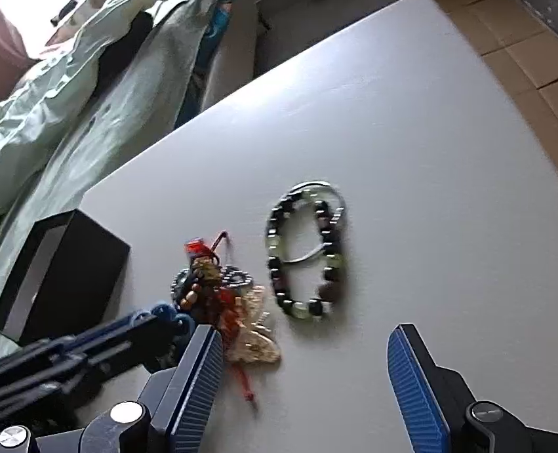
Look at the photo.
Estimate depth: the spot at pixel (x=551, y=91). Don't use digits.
twenty-five inches
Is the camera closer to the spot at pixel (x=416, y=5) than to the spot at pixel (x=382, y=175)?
nope
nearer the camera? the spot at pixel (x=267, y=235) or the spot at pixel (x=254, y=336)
the spot at pixel (x=254, y=336)
